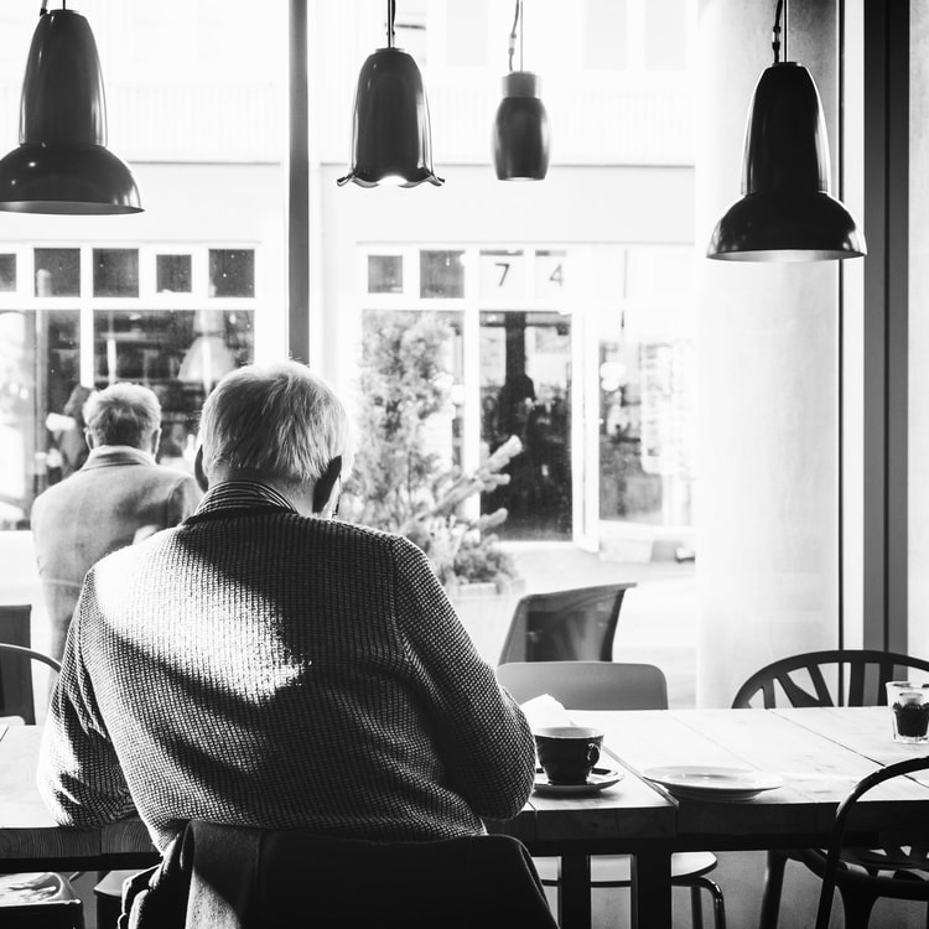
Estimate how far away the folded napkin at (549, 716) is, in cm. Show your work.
Opposite edges: (527, 723), (564, 707)
True size ≈ 8.3 cm
Size in pixels = √((564 − 527)² + (723 − 707)²) = 40 px
Focal length ≈ 1220 px
Depth = focal length × true size / size in pixels = 1220 × 8.3 / 40 = 253.2 cm
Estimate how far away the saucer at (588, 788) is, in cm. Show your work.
Opposite edges: (534, 781), (623, 779)
True size ≈ 15.5 cm
Size in pixels = √((623 − 534)² + (781 − 779)²) = 89 px
Depth = focal length × true size / size in pixels = 1220 × 15.5 / 89 = 212.5 cm
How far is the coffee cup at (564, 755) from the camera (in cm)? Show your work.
Opposite edges: (534, 738), (603, 738)
True size ≈ 12.1 cm
Size in pixels = 603 − 534 = 69 px
Depth = focal length × true size / size in pixels = 1220 × 12.1 / 69 = 213.9 cm
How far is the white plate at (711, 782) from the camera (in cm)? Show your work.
Opposite edges: (644, 778), (782, 785)
True size ≈ 24.5 cm
Size in pixels = √((782 − 644)² + (785 − 778)²) = 138 px
Depth = focal length × true size / size in pixels = 1220 × 24.5 / 138 = 216.6 cm
